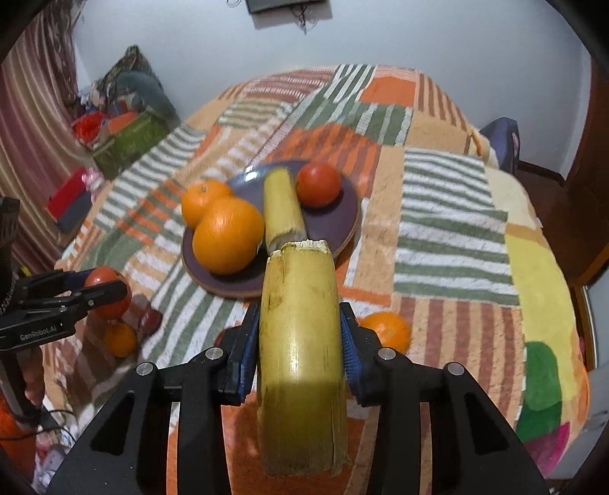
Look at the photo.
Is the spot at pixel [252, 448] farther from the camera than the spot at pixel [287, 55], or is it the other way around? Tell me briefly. My answer is the spot at pixel [287, 55].
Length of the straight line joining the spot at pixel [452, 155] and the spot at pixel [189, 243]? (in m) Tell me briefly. About 0.36 metres.
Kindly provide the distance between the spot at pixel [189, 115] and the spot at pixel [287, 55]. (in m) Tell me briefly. They're about 0.79 metres apart.
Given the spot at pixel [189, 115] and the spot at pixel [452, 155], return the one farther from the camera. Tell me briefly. The spot at pixel [189, 115] is the more distant one.
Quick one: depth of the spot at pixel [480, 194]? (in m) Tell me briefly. About 0.22 metres from the camera.
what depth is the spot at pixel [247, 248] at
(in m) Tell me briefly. Close to 0.18 metres.
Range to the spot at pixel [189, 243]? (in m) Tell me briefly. I'd estimate 0.24 metres.
